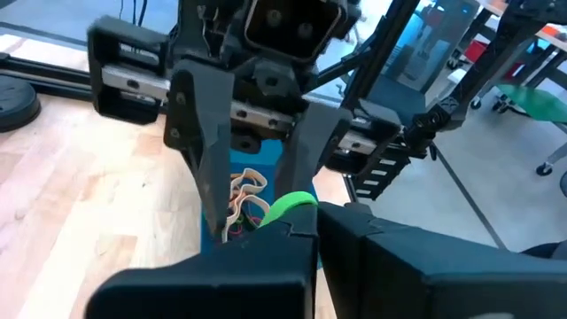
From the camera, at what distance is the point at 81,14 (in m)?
2.366

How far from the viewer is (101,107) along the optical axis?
164 mm

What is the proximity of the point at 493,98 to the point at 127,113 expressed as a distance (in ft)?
15.451

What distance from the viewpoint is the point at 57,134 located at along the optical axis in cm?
47.9

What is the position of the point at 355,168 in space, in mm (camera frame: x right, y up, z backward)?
(54, -5, -221)

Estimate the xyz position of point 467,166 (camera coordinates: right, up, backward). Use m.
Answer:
(1.631, -0.033, -2.559)

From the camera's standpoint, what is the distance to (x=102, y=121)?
52.9 centimetres

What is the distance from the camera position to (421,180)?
2.182m

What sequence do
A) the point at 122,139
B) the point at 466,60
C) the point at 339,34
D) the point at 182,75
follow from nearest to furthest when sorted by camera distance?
1. the point at 182,75
2. the point at 339,34
3. the point at 122,139
4. the point at 466,60

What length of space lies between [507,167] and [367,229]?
3.475 m

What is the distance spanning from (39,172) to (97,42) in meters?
0.402

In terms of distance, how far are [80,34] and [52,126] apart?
2.238 meters

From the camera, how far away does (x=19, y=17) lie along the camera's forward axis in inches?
81.57

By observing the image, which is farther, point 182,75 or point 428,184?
point 428,184

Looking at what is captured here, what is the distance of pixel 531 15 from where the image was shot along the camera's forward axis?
57.1cm

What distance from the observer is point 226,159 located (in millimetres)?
134

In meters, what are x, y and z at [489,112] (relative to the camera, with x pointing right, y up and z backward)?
(2.670, 0.649, -3.724)

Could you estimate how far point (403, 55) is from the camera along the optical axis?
1950 mm

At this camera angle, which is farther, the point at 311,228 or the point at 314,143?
the point at 314,143

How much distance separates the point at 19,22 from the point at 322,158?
2846 millimetres

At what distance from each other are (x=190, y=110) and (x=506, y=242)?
248.5cm

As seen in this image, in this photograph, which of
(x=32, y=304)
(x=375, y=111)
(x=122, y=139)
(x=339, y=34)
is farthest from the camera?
(x=122, y=139)

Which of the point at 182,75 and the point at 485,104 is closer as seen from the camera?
the point at 182,75
